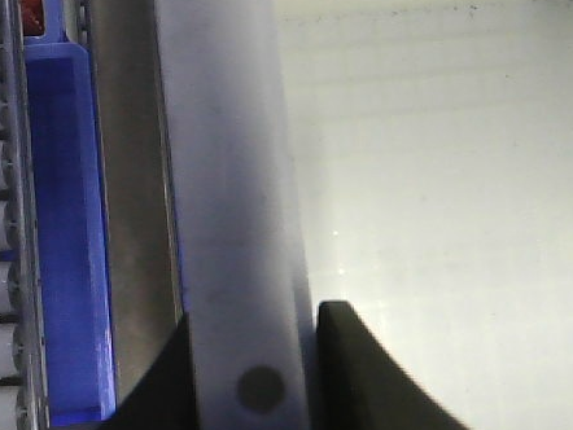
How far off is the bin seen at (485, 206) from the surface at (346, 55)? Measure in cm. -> 10.2
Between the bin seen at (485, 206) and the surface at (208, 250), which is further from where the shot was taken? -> bin seen at (485, 206)
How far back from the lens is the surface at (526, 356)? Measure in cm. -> 31.9
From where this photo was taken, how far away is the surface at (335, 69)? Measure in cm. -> 31.5
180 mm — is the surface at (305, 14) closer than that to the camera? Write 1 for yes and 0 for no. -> 0
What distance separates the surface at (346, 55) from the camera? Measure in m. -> 0.316
